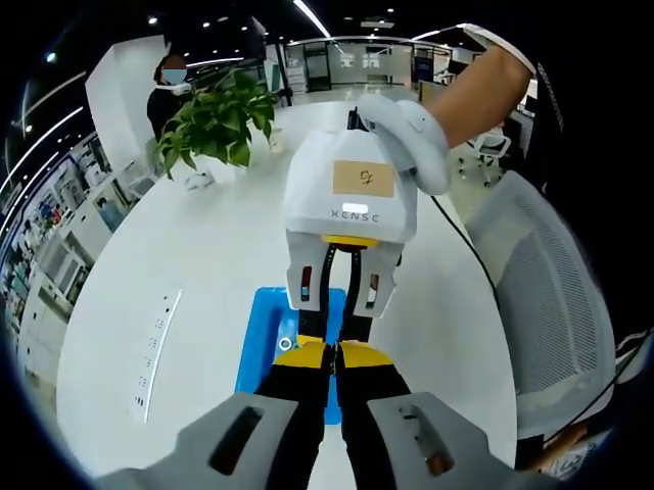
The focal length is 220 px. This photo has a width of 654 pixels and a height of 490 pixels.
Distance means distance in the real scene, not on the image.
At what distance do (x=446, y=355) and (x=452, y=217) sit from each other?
0.973 ft

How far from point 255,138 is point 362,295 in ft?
3.32

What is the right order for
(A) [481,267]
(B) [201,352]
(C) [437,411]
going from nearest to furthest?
1. (C) [437,411]
2. (B) [201,352]
3. (A) [481,267]

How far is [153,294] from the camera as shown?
1.111ft

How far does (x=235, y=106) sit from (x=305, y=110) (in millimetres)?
1026

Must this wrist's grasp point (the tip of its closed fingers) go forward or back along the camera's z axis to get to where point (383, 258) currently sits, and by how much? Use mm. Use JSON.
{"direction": "forward", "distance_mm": 35}

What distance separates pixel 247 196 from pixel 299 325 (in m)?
0.47

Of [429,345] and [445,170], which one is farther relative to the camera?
[429,345]

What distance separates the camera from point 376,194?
84 mm

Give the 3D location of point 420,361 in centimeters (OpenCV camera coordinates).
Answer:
(11.7, 15.3, 23.8)

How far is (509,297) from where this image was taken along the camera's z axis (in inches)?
10.89

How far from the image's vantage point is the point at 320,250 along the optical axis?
5.98 inches

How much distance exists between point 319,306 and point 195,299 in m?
0.30

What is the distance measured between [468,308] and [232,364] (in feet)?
1.19

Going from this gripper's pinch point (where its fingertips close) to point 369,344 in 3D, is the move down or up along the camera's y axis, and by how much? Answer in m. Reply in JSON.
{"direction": "down", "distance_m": 0.073}

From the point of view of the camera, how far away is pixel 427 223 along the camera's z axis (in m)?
0.41

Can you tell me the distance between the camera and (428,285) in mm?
316

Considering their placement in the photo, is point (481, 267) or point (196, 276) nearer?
point (481, 267)

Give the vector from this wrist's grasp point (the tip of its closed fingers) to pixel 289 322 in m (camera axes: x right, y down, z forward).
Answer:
(-0.065, 0.051, 0.181)

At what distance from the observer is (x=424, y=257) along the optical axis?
1.161ft

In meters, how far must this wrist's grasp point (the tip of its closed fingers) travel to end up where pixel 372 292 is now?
0.05

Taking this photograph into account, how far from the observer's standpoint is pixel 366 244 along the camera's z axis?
0.10m

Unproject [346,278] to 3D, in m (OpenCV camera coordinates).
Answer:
(0.024, 0.051, 0.343)

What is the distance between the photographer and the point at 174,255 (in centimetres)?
41.4

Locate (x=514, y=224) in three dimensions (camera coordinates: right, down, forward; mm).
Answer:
(342, -42, 296)

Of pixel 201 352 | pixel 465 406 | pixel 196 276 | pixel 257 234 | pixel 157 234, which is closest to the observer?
pixel 465 406
